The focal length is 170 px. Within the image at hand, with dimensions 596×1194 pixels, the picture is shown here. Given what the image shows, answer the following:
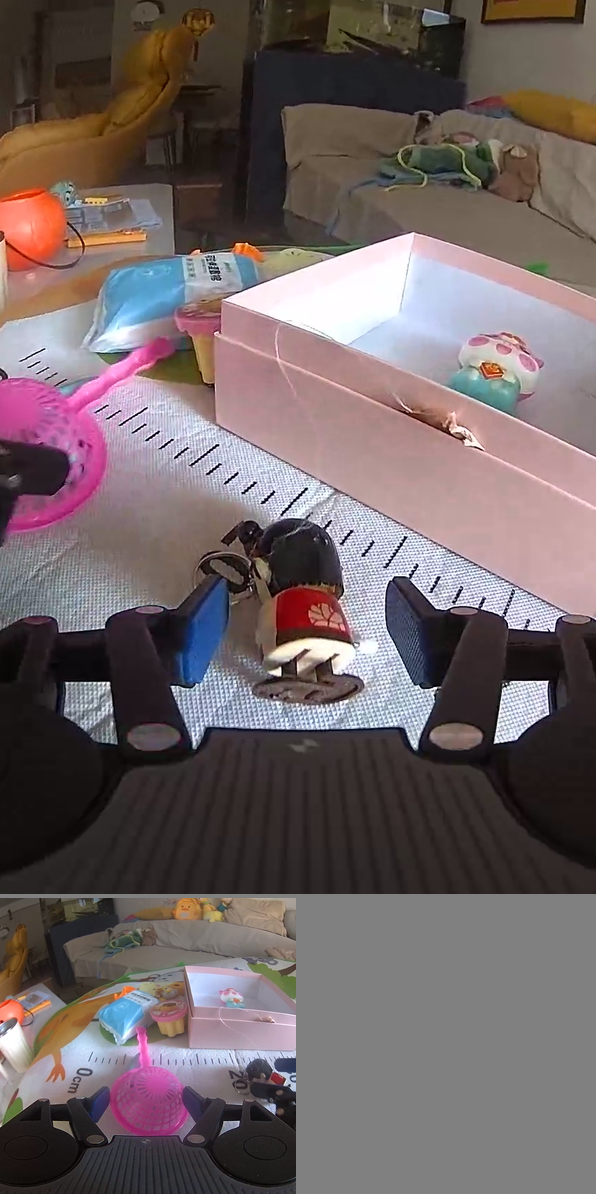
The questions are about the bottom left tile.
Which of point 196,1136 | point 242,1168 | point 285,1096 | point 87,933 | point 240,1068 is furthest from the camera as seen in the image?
point 87,933

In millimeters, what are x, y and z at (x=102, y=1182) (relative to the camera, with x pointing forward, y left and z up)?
(38, 14, -42)

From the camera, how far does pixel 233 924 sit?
0.854 metres

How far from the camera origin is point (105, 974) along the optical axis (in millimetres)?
1255

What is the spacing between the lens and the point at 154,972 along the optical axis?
2.644ft

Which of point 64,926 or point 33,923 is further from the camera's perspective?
point 33,923

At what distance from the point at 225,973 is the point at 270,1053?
21.2 cm

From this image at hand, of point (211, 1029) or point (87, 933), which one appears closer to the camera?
point (211, 1029)

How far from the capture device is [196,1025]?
0.697 feet

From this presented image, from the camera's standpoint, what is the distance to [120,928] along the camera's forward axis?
1635 millimetres

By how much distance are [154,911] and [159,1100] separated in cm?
175.7

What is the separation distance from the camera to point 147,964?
939 mm

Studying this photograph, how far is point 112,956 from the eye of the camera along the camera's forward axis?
1.204 m

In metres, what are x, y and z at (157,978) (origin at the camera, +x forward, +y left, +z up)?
(0.724, -0.044, 0.304)

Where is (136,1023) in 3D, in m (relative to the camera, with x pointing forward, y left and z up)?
(0.253, 0.018, 0.034)

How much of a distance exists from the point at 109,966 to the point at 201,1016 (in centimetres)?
116.0

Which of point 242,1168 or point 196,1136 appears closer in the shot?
point 242,1168

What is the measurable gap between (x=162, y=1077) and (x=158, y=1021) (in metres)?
0.110

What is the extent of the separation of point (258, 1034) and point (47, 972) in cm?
364.6

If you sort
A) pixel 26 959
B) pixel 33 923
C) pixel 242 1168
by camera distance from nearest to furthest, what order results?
pixel 242 1168 < pixel 26 959 < pixel 33 923

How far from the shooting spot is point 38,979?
104.11 inches

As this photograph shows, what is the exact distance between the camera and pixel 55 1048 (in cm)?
26.0

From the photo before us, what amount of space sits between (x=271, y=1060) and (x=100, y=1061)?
256 mm
